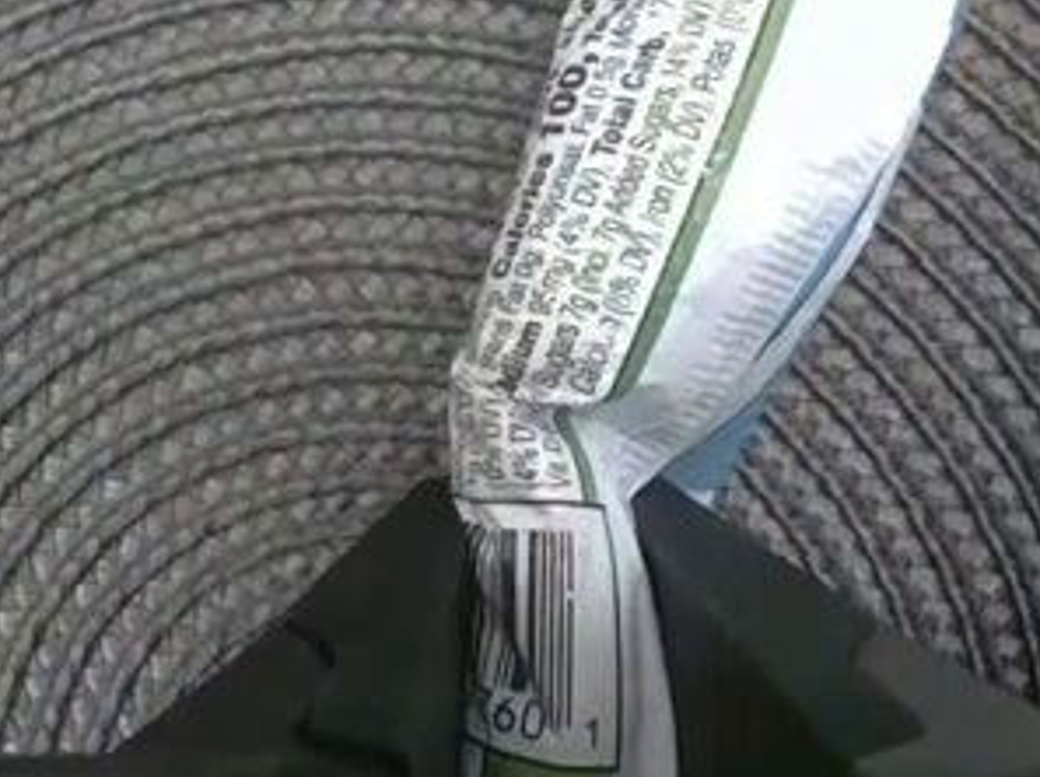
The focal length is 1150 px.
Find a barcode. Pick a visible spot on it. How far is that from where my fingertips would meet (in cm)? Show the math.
Where the fingertips would meet: pixel (546, 519), depth ~ 10.9 cm
Barcode: pixel (523, 561), depth ~ 9.3 cm
Ahead = object depth - fingertip depth = 9.3 - 10.9 = -1.6 cm
Right of the fingertips ~ -0.3 cm
Down from the fingertips ~ 0.1 cm
Total distance = sqrt(ahead**2 + right**2 + down**2) = sqrt((-1.6)**2 + (-0.3)**2 + 0.1**2) = 1.6 cm
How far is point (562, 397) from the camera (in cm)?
9.7
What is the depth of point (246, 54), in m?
0.117
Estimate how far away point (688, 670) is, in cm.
8.2
